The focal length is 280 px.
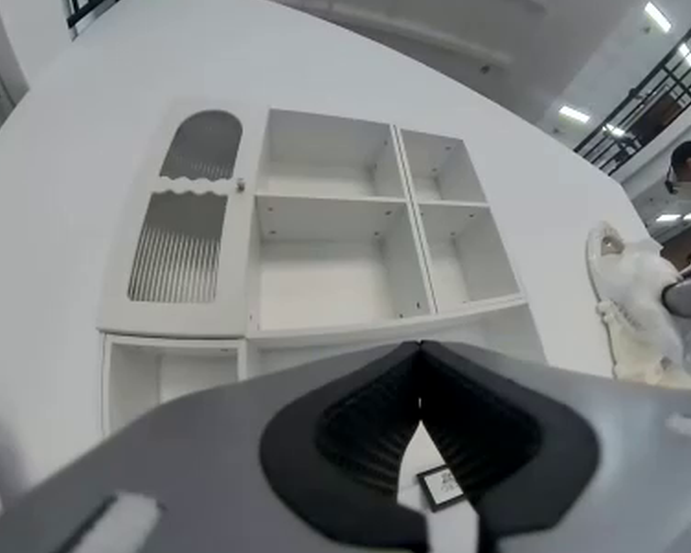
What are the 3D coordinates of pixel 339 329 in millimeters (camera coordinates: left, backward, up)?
(14, -568, -105)

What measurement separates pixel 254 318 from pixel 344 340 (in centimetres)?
22.1

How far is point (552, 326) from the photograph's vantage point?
924mm

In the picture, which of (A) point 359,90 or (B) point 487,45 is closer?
(A) point 359,90

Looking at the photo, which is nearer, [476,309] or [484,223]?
[476,309]

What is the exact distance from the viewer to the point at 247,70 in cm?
109.2

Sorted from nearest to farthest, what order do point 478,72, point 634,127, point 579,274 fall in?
point 579,274 → point 634,127 → point 478,72

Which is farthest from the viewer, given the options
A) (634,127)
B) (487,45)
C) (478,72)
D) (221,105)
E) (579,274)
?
(478,72)

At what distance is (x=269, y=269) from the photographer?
32.87 inches

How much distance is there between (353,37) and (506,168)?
131.9cm

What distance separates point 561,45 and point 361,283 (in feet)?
18.918

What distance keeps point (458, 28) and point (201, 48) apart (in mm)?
4424

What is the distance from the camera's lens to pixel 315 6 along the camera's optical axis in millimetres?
3138

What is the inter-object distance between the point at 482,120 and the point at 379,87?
671 millimetres

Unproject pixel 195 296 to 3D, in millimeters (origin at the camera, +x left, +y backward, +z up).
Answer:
(284, -534, -46)

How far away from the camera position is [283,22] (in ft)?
4.331

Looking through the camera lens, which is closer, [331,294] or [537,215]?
[331,294]

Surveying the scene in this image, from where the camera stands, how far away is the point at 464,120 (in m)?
1.287

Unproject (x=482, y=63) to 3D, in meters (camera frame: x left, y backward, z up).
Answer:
(-2.323, -3.604, 3.827)

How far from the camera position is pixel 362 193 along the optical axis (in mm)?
979

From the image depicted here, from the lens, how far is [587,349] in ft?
3.002

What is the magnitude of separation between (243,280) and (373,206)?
0.369m

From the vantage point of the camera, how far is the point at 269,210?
703mm
